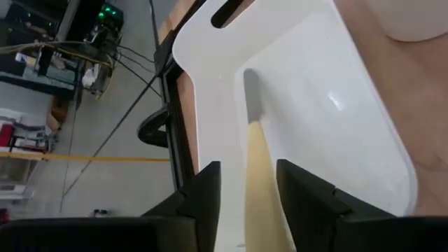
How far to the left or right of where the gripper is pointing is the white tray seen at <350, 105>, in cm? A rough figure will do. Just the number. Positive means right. 7
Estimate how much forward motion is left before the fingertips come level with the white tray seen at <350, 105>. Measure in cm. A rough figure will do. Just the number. 5
